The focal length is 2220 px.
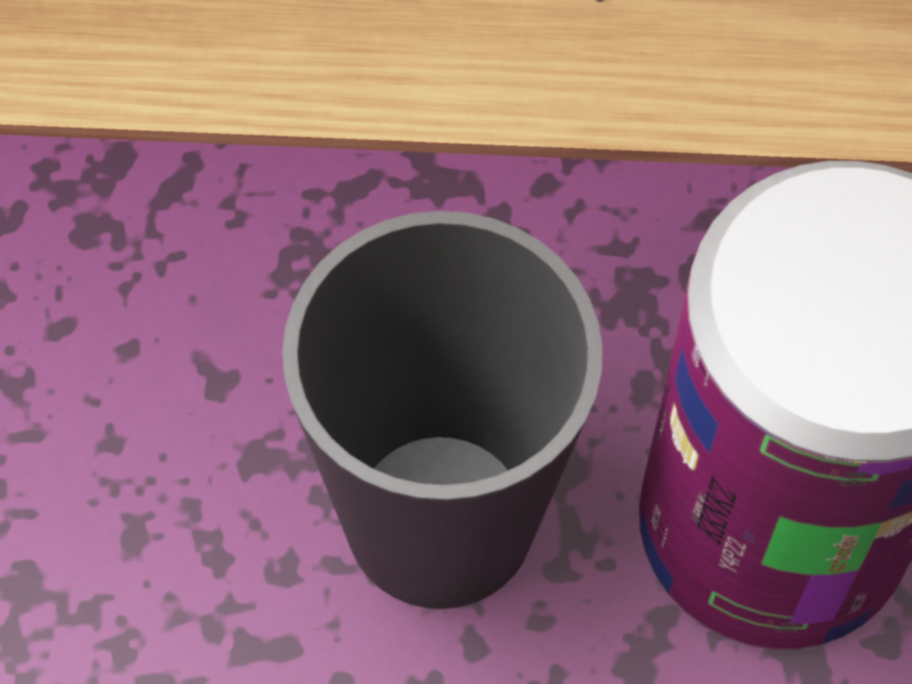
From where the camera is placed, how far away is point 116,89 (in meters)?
0.588

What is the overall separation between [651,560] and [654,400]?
46 mm

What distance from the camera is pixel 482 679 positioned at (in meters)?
0.523

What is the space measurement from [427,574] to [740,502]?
8.0 centimetres

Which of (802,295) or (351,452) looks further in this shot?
(351,452)

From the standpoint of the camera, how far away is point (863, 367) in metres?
0.425

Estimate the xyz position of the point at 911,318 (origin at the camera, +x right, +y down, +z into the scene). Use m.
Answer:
(0.088, -0.004, 0.430)

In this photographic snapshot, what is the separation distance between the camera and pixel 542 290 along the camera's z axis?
18.65 inches

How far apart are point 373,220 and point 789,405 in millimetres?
183

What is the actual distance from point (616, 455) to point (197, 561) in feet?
0.347

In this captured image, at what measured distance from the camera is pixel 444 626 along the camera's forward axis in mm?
529

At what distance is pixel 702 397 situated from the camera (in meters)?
0.439

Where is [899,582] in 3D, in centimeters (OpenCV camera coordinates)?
(10.4, 5.6, 52.1)

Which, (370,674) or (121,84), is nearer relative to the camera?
(370,674)

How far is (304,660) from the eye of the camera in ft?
1.721

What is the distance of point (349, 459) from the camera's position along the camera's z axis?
0.445 metres
